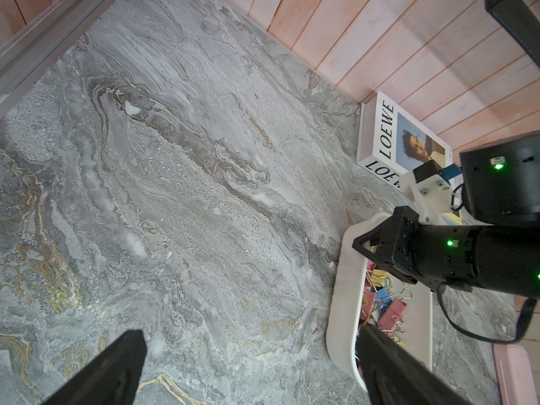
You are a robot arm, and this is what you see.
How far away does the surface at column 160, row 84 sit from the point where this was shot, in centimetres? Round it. 33
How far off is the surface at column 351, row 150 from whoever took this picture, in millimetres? 501
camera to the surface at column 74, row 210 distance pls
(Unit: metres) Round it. 0.24
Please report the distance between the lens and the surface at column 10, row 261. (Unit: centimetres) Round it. 20
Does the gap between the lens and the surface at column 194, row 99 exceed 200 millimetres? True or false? True
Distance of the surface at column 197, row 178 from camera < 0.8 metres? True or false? True
